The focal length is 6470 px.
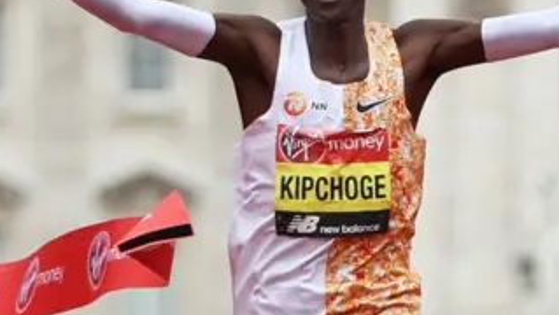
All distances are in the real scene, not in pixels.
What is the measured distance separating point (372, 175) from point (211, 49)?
0.54 meters

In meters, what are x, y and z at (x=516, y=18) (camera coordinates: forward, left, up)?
(16.40, -0.60, 0.35)

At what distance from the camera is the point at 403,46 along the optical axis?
1625 centimetres

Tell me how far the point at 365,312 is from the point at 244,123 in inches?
24.8

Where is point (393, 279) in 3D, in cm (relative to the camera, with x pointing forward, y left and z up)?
(1590, -28, -30)

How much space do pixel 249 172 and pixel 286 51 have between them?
1.04ft

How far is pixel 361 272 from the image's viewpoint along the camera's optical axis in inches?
625

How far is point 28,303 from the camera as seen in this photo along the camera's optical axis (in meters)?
15.9

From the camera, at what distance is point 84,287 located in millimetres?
15643

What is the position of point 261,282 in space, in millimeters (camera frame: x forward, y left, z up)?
(15886, 43, -308)

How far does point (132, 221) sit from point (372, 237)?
66cm

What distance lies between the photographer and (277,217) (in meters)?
15.9

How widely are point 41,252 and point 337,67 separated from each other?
89 cm

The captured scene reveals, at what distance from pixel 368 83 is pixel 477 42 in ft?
1.32

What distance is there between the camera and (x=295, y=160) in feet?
52.4

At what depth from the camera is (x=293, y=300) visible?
15789mm

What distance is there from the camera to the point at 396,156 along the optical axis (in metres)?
16.1

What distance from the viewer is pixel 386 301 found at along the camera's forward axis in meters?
15.8
